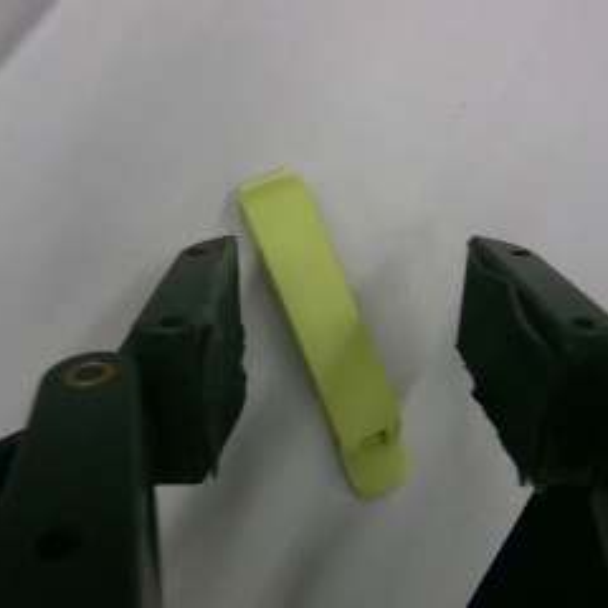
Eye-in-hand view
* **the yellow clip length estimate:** 0.07 meters
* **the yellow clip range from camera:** 0.11 meters
